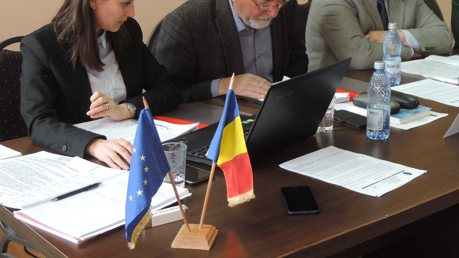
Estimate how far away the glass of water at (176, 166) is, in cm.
189.7
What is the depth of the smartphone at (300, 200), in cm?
180.2
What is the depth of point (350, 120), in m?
2.423
